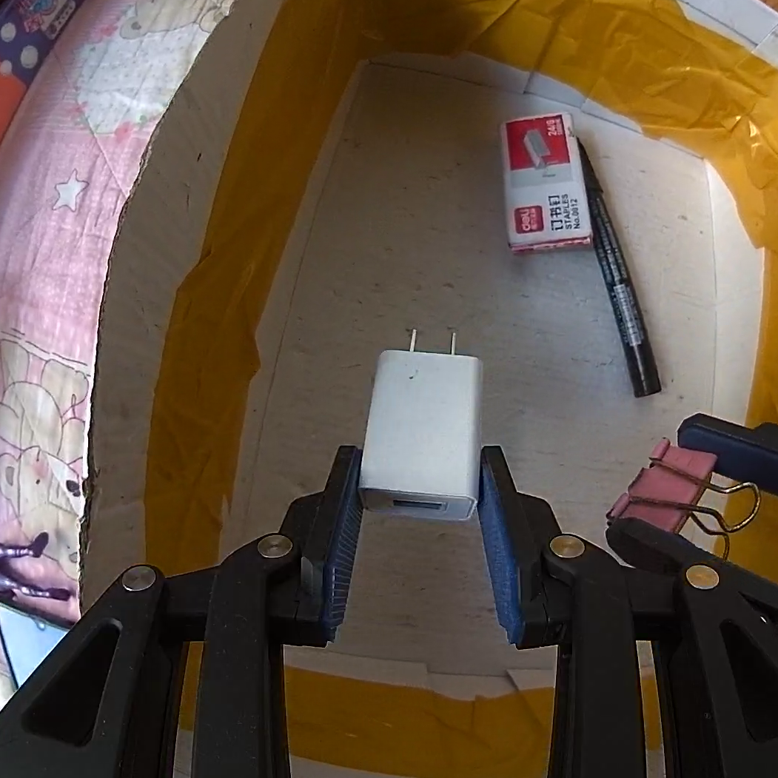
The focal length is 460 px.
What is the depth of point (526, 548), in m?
0.075
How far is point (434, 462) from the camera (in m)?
0.102
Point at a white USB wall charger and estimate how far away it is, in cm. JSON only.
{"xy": [423, 433], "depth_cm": 10.6}
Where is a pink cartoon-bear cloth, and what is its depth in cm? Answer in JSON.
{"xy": [52, 220], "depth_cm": 19.4}
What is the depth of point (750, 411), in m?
0.152
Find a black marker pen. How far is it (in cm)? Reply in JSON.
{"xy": [621, 273], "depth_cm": 18.5}
